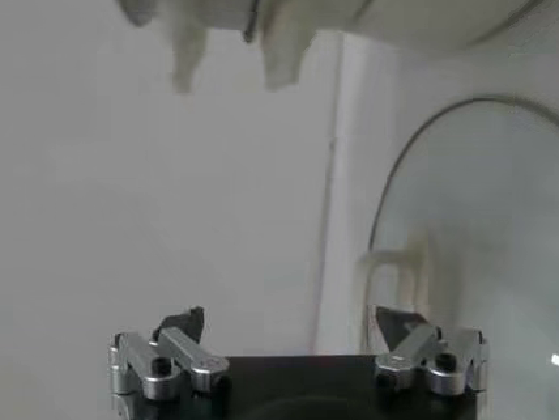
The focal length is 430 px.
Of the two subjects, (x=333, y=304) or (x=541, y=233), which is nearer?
(x=541, y=233)

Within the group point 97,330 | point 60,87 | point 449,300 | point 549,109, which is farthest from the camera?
point 97,330

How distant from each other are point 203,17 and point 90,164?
386mm

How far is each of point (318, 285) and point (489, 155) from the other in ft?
1.28

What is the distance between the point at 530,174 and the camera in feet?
0.75

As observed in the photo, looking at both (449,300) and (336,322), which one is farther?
(336,322)

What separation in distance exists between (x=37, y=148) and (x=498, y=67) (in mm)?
517

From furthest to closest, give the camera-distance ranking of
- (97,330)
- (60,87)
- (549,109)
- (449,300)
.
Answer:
1. (97,330)
2. (60,87)
3. (449,300)
4. (549,109)

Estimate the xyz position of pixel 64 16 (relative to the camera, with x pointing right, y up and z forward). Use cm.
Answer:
(-26.4, 23.7, 51.8)

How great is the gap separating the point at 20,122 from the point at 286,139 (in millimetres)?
340

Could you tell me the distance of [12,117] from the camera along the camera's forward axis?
0.52 metres

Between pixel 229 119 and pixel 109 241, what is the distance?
0.23 m

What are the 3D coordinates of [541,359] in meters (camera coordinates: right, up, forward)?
(0.132, -0.075, 0.217)

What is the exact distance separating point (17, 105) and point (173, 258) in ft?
0.90

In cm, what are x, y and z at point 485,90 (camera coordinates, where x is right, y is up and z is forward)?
(12.8, 7.4, 27.0)

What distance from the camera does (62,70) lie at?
20.72 inches

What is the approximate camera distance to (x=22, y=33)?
0.51m

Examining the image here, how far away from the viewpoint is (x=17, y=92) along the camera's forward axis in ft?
1.71

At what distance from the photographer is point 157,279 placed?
0.58m

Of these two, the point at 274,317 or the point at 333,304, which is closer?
the point at 333,304

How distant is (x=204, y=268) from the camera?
0.59 metres

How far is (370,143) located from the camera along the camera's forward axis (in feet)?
1.50

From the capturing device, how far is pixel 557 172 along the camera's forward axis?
21.3cm
